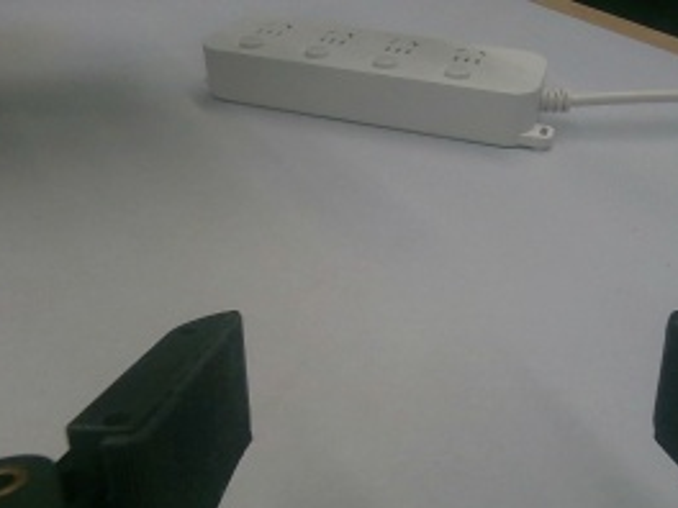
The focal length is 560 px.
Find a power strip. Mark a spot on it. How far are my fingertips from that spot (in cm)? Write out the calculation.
Where the fingertips would meet: at (435, 350), depth ≈ 11.2 cm
Power strip: at (407, 83), depth ≈ 29.8 cm
Forward = object depth - fingertip depth = 29.8 - 11.2 = 18.6 cm
Right of the fingertips ≈ 0.0 cm
Down from the fingertips ≈ -12.9 cm
Straight-line distance = √(forward² + right² + down²) = √(18.6² + 0.0² + (-12.9)²) = 22.6 cm
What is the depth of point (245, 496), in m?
0.155
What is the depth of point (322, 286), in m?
0.219
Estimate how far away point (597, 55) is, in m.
0.420
